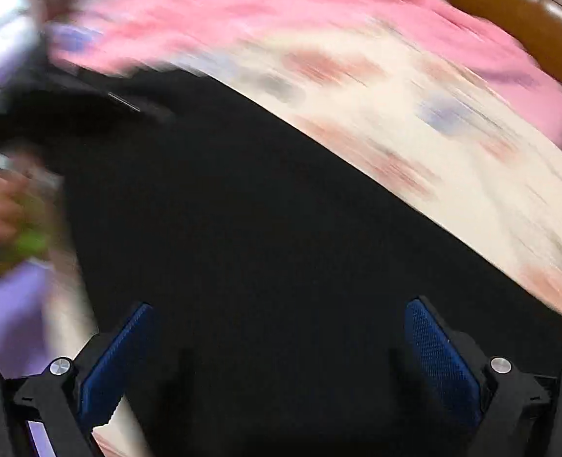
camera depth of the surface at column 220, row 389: 139 mm
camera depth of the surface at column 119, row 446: 117 mm
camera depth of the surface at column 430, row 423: 122 mm
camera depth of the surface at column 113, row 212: 203 mm
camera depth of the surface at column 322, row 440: 123 mm
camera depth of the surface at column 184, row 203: 207 mm
